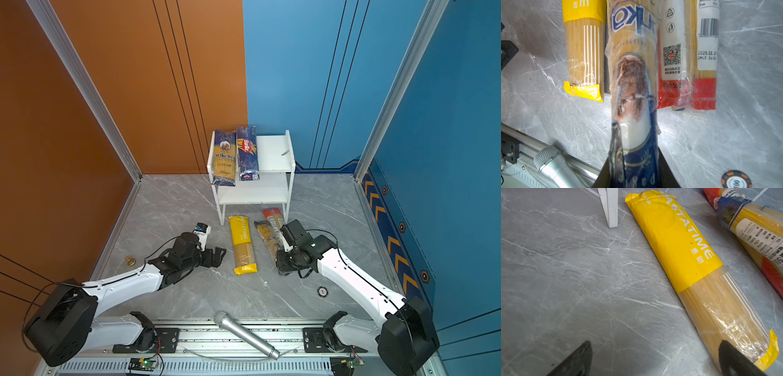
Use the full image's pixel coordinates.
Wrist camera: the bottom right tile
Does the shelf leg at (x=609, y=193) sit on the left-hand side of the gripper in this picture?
Yes

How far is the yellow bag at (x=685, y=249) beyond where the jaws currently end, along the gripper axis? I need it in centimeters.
10.9

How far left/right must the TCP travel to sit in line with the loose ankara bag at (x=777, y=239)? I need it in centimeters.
16.1 to the right

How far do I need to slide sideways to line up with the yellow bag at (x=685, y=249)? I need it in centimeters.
3.8 to the right

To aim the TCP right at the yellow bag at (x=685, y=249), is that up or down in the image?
up

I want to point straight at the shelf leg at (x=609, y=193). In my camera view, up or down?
up

